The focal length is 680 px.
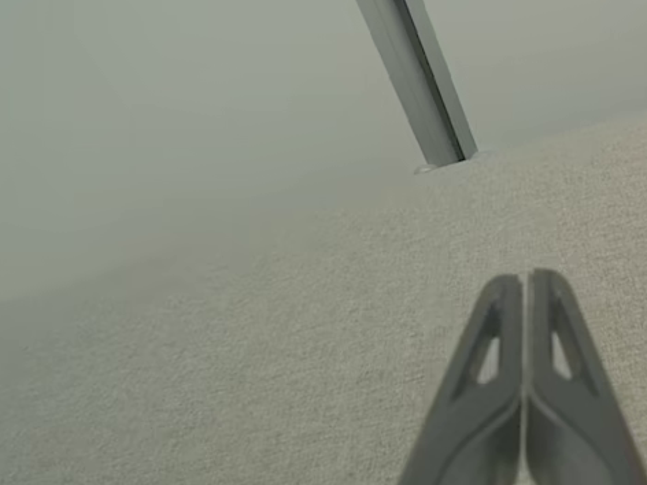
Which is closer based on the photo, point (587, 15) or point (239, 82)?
point (587, 15)

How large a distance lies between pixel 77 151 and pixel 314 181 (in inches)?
11.38

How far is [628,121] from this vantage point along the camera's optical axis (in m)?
0.42

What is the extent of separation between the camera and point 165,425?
0.32 meters

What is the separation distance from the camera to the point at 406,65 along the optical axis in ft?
2.53

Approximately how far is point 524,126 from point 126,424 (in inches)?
22.22

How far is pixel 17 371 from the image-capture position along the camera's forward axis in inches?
17.95

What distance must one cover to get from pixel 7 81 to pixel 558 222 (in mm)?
768

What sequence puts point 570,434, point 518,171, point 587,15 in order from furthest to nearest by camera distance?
point 587,15 > point 518,171 > point 570,434

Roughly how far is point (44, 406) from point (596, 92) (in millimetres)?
598

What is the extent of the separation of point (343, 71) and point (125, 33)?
0.795 ft

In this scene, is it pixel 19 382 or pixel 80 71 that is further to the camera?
pixel 80 71

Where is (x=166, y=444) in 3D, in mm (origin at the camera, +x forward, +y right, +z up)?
(313, -64, -85)

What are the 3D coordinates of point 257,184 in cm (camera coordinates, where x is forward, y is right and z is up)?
(89.8, -7.9, 7.3)

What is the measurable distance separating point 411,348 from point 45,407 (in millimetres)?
207

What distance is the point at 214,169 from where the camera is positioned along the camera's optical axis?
2.954 feet

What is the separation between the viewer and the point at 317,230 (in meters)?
0.45

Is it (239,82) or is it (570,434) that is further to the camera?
(239,82)

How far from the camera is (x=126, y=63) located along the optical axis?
852mm

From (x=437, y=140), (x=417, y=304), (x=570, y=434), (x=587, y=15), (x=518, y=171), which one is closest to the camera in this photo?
(x=570, y=434)

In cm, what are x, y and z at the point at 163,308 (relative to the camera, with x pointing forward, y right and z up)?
(44.0, -9.1, -3.9)

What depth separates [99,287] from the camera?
54.2 cm

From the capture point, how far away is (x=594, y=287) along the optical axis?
0.870 feet
